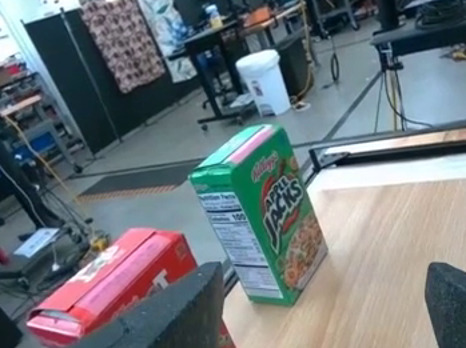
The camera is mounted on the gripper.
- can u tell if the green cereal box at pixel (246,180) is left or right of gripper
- It's left for the green cereal box at pixel (246,180).
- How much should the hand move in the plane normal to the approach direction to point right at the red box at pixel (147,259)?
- To center the red box at pixel (147,259) on the tool axis, the gripper moves 3.1 inches to the left and 1.6 inches down.
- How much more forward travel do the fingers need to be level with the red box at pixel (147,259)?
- Still 3.7 inches.
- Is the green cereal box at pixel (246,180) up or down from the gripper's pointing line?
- To aim directly at the green cereal box at pixel (246,180), the end effector must shift, in its own frame, down.
